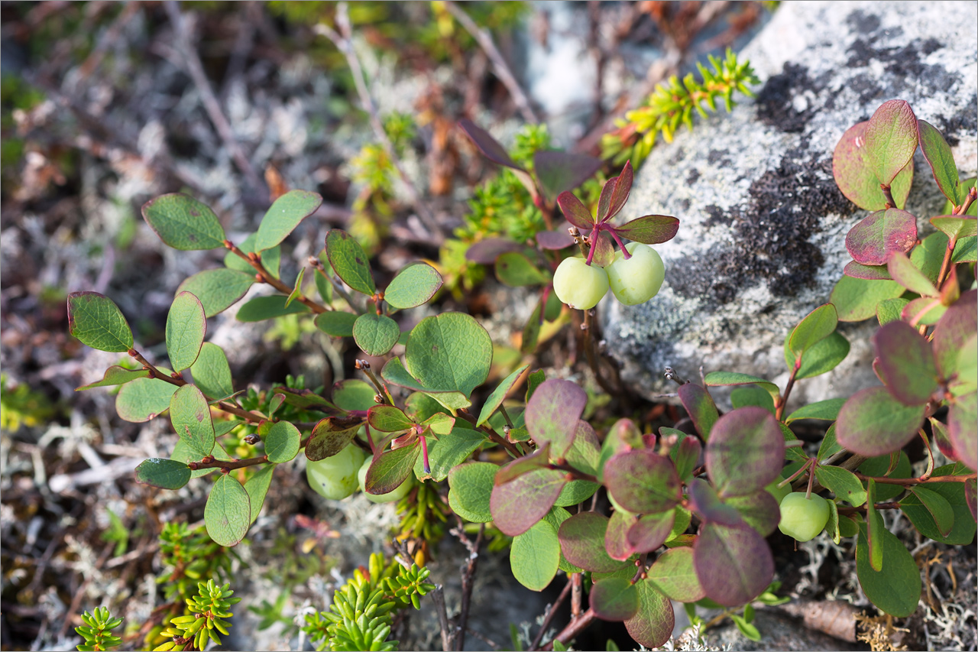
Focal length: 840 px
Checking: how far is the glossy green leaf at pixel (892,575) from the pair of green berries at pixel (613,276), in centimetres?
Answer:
6.0 centimetres.
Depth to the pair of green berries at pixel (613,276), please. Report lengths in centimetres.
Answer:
12.4 centimetres.
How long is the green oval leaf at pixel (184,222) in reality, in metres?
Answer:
0.015 metres.
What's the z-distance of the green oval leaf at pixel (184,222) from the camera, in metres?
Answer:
0.141 metres.
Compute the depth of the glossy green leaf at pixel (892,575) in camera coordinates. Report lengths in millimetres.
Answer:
124 millimetres.
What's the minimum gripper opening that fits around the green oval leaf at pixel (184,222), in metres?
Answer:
0.009 metres.
